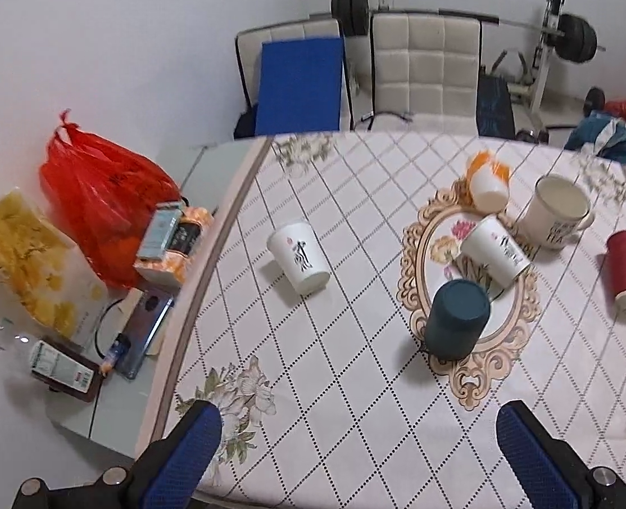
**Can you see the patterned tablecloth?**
yes

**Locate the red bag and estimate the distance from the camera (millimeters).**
(102, 197), 516 mm

